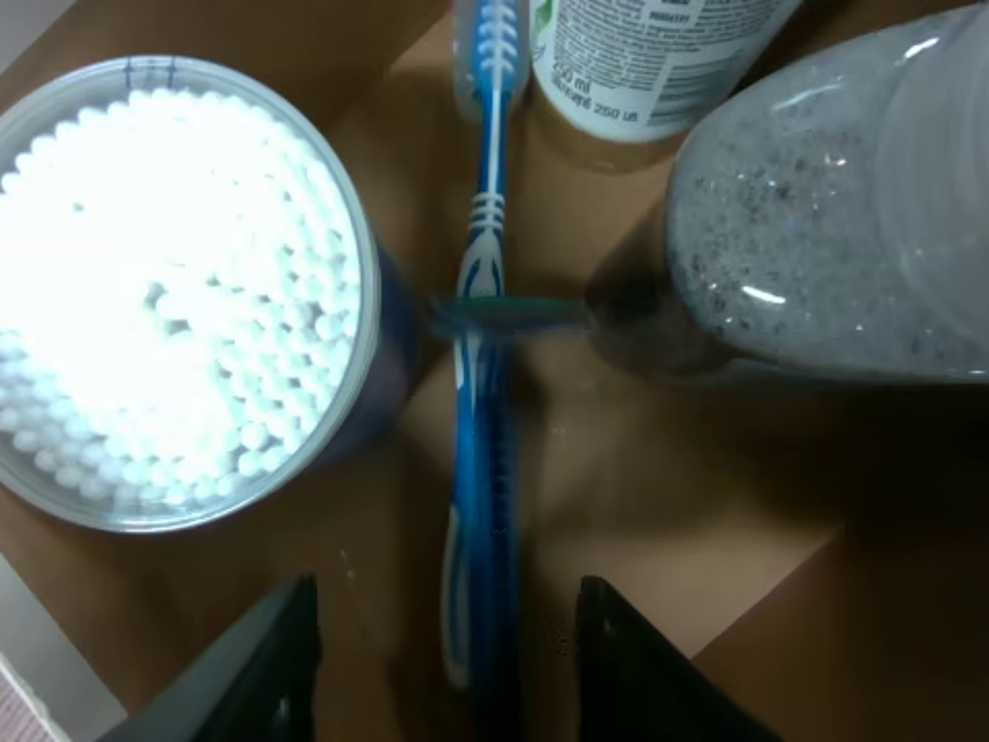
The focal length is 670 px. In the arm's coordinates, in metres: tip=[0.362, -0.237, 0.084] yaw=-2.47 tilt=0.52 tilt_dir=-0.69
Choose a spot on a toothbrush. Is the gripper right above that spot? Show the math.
Toothbrush: pixel (479, 594)
Where the gripper would land: (485, 516)
Offset right in the picture ≈ -0.002 m
Offset up in the picture ≈ -0.020 m
Picture right, in the arm's axes = (cos(yaw), sin(yaw)) = (cos(-2.47), sin(-2.47)) = (-0.783, -0.622)
Picture up, in the arm's axes = (-sin(yaw), cos(yaw)) = (0.622, -0.783)
Move = offset right × picture right + offset up × picture up = -0.002 × (-0.783, -0.622) + (-0.020) × (0.622, -0.783) = (-0.011, 0.017) m
New position = tip + move = (0.362, -0.237) + (-0.011, 0.017) = (0.351, -0.220) m
Distance to move = √((-0.011)² + 0.017²) = 0.02025 m
Lined up (within 0.02 m)? 0.02025 ≥ 0.02, so no
